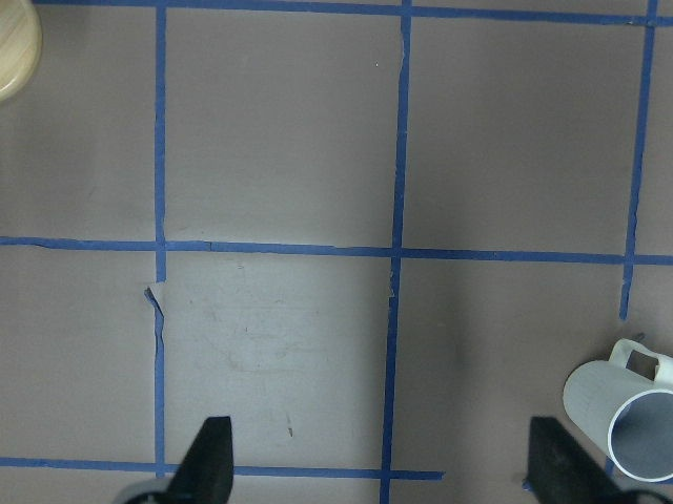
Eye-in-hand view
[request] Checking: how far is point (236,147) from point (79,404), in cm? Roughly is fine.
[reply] 32 centimeters
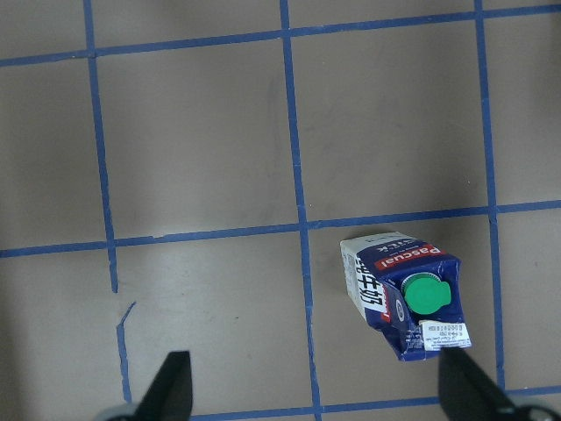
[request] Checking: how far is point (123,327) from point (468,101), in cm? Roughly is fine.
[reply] 52 centimeters
